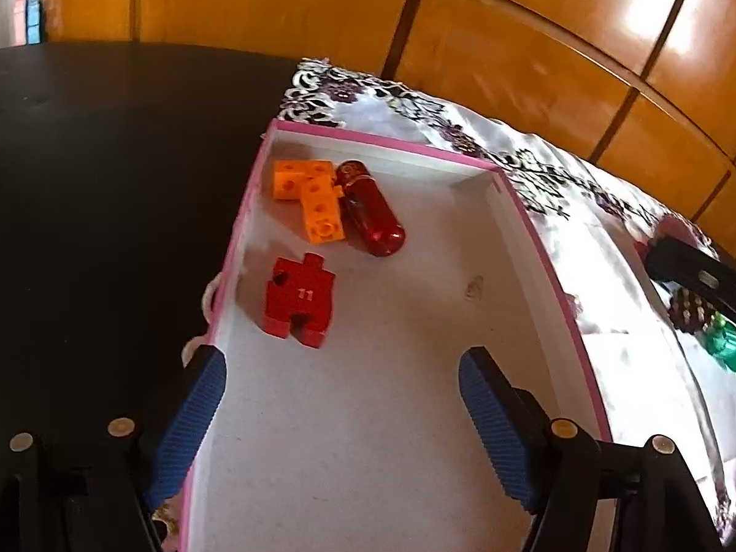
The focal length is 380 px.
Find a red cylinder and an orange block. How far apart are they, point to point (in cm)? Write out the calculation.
Red cylinder: at (366, 206), depth ~ 22.6 cm
Orange block: at (318, 198), depth ~ 22.0 cm
Offset across the image ~ 2.9 cm
Depth offset = 22.6 - 22.0 = 0.6 cm
Distance = sqrt(offset across the image**2 + depth offset**2) = sqrt(2.9**2 + 0.6**2) = 3.0 cm
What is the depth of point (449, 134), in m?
0.37
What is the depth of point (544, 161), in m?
0.41
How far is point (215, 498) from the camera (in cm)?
11.8
